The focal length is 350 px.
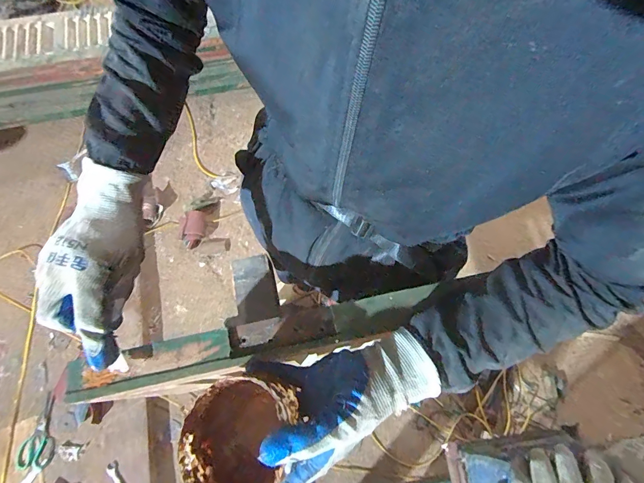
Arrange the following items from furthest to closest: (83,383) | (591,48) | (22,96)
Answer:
(22,96) > (83,383) > (591,48)

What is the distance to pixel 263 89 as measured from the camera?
0.258 meters

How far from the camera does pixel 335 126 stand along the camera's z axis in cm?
20.4

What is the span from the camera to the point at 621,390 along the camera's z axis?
1.213 metres

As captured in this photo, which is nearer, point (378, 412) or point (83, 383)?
point (378, 412)

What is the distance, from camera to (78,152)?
164.6 cm

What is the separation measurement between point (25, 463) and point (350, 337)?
1464 millimetres

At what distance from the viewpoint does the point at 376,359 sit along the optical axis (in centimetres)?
29.2

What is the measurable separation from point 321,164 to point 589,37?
150mm

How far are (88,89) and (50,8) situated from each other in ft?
2.828

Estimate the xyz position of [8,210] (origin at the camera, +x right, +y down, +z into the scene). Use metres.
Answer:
(-1.368, -0.136, 1.544)

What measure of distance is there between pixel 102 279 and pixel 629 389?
1.606 meters

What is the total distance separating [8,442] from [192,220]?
0.971 metres

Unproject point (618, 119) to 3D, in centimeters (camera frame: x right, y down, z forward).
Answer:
(15.4, -6.4, 18.4)

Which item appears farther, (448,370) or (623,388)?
(623,388)

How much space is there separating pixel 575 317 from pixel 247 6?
0.322m

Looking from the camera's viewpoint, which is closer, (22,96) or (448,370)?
(448,370)

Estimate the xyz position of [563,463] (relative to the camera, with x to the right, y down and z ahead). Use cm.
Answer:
(24.7, 22.7, 36.2)

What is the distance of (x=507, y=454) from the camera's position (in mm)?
450

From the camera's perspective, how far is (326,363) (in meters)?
0.326

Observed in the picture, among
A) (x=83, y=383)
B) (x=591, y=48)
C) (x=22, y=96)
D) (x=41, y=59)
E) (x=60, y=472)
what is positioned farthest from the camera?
(x=22, y=96)

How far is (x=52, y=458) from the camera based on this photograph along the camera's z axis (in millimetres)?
1172

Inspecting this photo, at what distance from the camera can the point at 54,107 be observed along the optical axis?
4.936ft
